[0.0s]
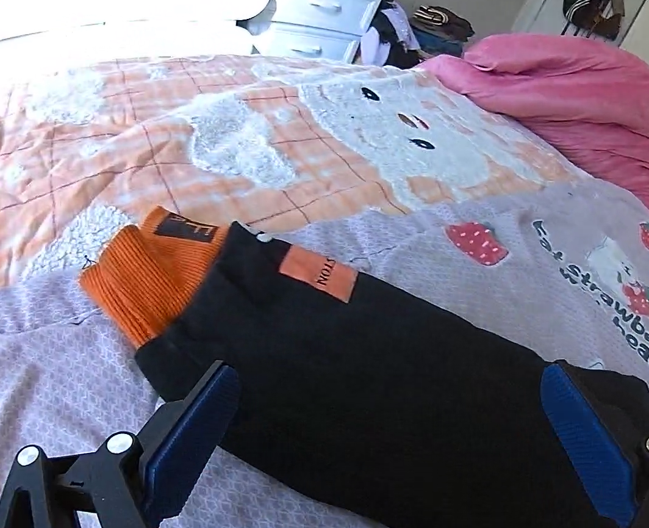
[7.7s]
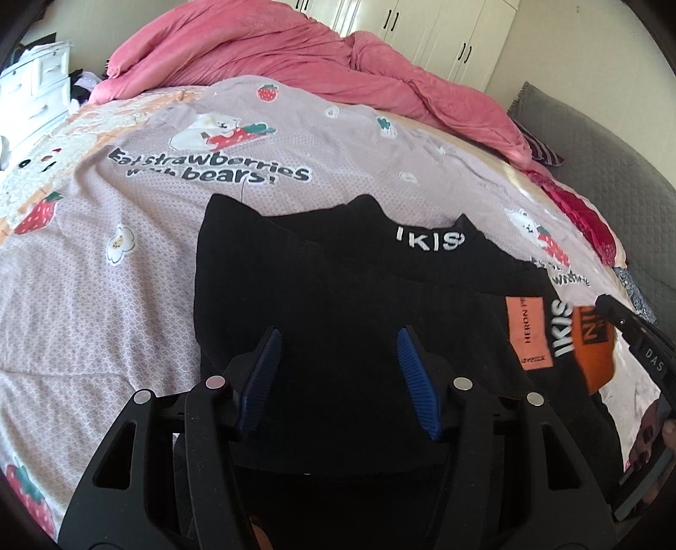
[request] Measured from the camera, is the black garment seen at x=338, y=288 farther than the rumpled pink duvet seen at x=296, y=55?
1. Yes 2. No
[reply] 2. No
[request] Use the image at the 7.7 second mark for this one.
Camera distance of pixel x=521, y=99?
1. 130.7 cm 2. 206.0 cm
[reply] 1. 130.7 cm
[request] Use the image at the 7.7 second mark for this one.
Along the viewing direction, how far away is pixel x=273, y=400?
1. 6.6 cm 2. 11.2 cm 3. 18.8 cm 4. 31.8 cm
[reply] 2. 11.2 cm
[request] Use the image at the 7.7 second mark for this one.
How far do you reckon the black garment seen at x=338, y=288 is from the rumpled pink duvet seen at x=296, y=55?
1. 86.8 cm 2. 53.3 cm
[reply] 1. 86.8 cm
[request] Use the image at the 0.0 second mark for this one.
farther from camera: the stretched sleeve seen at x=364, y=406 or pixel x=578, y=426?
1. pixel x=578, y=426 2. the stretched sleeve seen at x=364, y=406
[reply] 2. the stretched sleeve seen at x=364, y=406
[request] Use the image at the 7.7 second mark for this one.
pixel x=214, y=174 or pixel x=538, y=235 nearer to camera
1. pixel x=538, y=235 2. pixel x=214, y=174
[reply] 2. pixel x=214, y=174
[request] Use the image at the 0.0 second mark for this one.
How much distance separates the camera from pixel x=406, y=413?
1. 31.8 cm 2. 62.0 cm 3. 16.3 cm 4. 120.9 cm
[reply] 3. 16.3 cm
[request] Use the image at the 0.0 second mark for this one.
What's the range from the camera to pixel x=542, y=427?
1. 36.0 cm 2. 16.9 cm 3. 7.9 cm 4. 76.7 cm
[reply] 2. 16.9 cm
